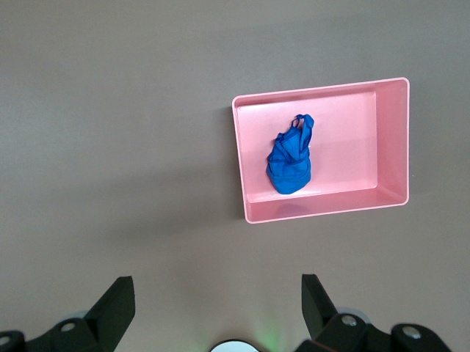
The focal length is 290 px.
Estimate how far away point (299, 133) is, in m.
0.574
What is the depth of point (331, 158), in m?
0.623
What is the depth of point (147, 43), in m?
0.566
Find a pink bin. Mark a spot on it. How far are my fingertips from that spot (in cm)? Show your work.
Where the fingertips would meet: pixel (218, 280), depth ~ 16.4 cm
Pink bin: pixel (360, 139), depth ~ 61.4 cm
Ahead = object depth - fingertip depth = 61.4 - 16.4 = 45.0 cm
Right of the fingertips ~ 27.9 cm
Down from the fingertips ~ -14.1 cm
Distance = sqrt(ahead**2 + right**2 + down**2) = sqrt(45.0**2 + 27.9**2 + (-14.1)**2) = 54.8 cm
